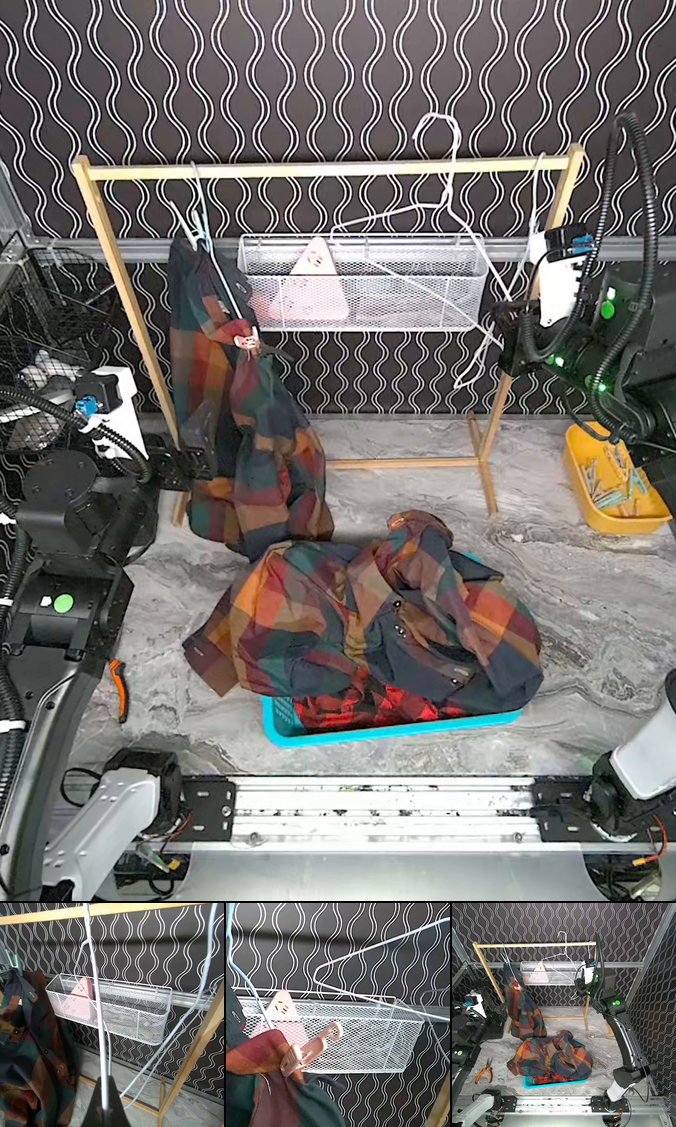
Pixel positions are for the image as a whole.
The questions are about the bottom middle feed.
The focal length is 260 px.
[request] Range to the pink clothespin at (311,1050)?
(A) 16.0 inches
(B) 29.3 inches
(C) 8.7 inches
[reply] C
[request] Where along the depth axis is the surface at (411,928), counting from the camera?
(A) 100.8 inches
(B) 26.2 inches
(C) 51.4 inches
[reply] B
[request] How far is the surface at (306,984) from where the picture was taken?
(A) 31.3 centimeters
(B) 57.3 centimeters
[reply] B
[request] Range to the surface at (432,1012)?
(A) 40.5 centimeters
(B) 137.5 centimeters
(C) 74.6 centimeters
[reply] C
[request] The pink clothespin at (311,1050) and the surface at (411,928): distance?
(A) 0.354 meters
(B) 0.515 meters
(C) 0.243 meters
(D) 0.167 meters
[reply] B
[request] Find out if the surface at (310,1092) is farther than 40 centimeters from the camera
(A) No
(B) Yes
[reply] A
